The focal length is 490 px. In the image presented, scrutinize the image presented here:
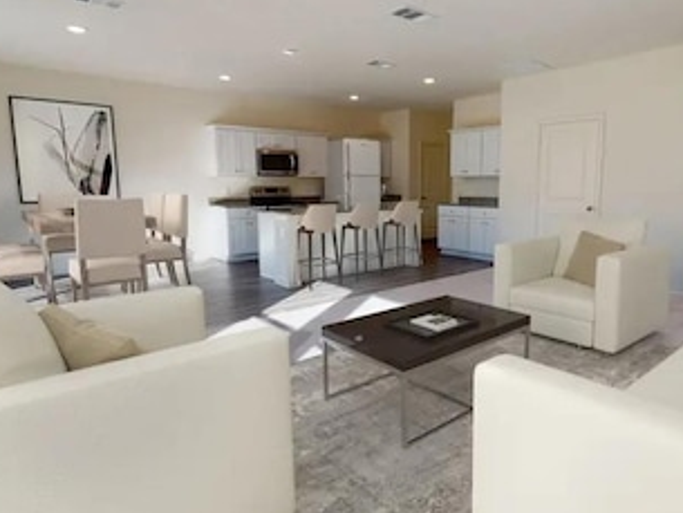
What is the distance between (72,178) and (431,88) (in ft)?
15.2

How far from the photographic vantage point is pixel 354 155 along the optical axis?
8.02m

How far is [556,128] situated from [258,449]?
16.7 feet

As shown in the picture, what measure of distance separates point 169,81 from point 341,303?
3.90 metres

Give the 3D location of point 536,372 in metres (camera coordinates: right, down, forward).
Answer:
(0.44, 0.26, 1.07)

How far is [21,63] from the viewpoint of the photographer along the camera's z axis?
5727 millimetres

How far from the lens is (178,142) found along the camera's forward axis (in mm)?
6919

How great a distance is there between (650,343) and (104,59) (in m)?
5.67

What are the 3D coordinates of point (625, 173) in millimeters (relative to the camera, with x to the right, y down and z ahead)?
(2990, -867, 4783)

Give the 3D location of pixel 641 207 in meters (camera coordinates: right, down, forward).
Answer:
(3.12, -0.51, 4.73)

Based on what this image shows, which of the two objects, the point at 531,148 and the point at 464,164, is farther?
the point at 464,164

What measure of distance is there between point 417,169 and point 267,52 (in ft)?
14.5

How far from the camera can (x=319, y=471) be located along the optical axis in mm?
2060

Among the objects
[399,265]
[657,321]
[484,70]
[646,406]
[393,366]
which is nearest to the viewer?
[646,406]

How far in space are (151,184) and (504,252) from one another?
504 centimetres

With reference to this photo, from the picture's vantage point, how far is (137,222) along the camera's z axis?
426cm

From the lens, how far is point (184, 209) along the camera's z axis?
5436mm

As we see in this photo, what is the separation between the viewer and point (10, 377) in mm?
1301

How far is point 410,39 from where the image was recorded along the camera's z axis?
428 centimetres

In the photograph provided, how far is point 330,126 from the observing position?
839cm

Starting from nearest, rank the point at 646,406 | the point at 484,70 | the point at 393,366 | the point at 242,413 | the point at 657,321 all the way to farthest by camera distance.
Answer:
the point at 646,406
the point at 242,413
the point at 393,366
the point at 657,321
the point at 484,70

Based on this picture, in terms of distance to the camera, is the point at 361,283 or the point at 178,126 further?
the point at 178,126

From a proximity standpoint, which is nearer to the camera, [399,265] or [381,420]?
[381,420]
